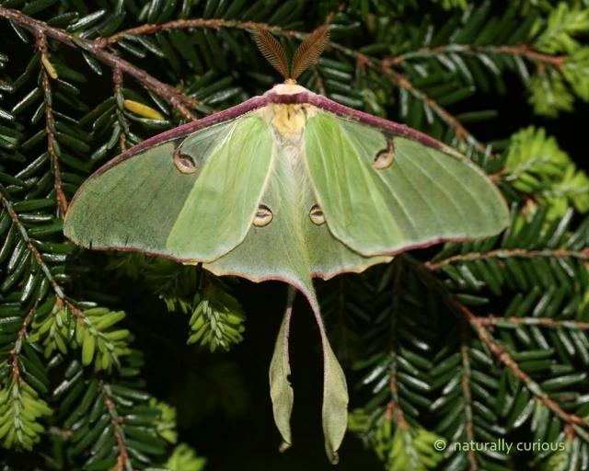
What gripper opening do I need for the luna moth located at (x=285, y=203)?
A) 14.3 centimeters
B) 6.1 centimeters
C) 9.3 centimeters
C

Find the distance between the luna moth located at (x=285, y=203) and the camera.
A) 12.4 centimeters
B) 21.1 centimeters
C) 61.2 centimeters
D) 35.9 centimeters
B

